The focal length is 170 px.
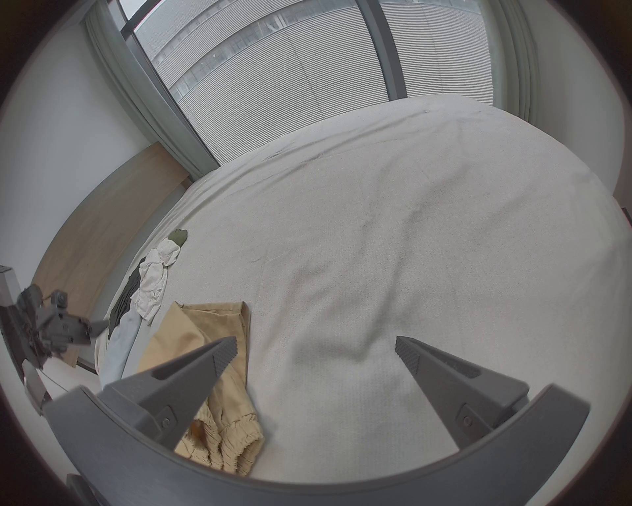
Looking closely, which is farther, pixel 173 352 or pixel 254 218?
pixel 254 218

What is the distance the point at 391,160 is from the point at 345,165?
0.096 metres

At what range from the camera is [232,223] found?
0.376 m

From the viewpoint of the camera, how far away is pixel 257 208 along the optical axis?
0.370 meters

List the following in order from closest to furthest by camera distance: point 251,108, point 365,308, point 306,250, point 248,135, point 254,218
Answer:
point 365,308
point 306,250
point 254,218
point 251,108
point 248,135

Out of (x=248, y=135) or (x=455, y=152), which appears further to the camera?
(x=248, y=135)

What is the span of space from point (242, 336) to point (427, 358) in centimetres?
18.7

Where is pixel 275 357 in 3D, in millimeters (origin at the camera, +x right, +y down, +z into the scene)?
(-42, 107, 157)

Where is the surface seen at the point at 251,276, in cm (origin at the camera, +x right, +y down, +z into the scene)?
(-9.4, 3.3, 24.3)

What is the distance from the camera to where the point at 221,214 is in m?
0.445

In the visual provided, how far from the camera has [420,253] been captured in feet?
0.534

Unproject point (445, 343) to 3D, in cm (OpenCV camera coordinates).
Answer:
(10.4, 7.1, 10.7)

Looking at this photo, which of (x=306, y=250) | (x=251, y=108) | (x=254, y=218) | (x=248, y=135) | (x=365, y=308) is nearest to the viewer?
(x=365, y=308)

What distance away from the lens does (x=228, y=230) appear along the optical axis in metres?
0.365

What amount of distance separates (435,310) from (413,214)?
0.124 m

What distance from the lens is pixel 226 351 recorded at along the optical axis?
7.8 centimetres

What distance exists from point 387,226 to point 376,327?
12.3cm

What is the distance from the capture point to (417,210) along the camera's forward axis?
19.7 centimetres

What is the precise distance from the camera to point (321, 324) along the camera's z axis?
0.160 meters

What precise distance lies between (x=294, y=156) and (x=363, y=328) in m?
0.530

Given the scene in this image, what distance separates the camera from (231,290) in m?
0.243

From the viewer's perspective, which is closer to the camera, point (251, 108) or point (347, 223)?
point (347, 223)

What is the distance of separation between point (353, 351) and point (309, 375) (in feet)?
0.151
